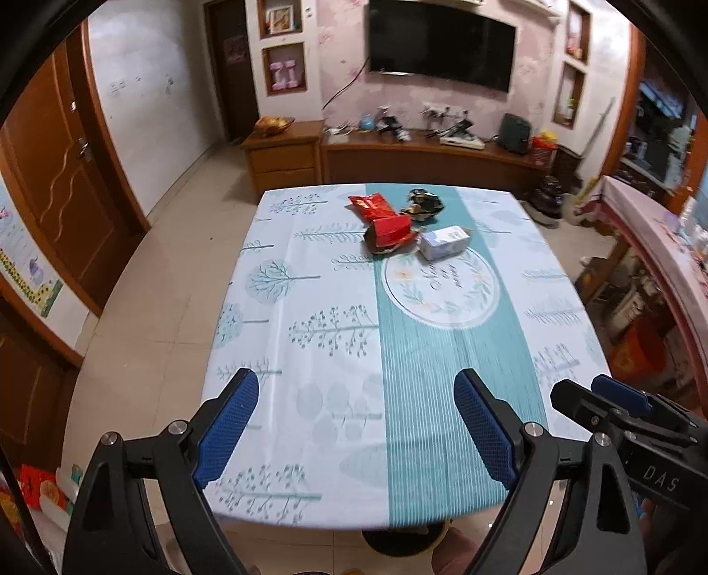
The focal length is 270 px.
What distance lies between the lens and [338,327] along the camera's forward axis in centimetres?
37.4

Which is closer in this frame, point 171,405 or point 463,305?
point 463,305

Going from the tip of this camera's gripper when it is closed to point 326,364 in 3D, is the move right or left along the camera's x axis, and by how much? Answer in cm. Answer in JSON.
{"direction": "left", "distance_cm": 3.3}

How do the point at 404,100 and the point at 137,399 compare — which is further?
the point at 404,100

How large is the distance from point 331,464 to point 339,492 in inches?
1.39

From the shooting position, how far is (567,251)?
4.758 feet

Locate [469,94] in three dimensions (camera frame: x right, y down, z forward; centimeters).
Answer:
(88.0, -154.3, 147.7)

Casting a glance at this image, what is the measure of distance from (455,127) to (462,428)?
1.932 m

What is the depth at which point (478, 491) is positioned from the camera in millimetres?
231

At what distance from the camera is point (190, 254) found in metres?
1.456

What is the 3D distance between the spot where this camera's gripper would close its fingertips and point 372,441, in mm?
197

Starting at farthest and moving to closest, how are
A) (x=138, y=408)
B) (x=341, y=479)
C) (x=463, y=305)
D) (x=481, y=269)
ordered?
(x=138, y=408) → (x=481, y=269) → (x=463, y=305) → (x=341, y=479)

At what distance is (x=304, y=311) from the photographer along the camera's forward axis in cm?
39.2

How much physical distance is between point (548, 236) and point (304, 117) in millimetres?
1925

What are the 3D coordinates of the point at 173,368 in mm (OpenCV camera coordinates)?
(-803, 311, 1002)

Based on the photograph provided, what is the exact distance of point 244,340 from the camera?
36.2cm

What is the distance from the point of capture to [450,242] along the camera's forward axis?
0.431m

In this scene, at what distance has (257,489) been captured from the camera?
0.240 metres

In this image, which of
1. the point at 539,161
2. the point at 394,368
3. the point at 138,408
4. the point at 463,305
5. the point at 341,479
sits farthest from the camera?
the point at 539,161

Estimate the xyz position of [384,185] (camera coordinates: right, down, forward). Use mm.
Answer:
(76, -269, 603)

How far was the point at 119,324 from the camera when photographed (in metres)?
1.132

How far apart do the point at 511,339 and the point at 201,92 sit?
11.404 ft

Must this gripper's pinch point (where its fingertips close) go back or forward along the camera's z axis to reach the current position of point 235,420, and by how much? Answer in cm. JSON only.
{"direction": "back", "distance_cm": 4.2}

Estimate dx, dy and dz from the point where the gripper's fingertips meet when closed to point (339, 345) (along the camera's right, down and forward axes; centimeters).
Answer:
(-1.8, 2.6, 22.8)

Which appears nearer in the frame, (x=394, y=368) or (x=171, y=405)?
(x=394, y=368)

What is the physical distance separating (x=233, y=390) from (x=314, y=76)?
197.7 centimetres
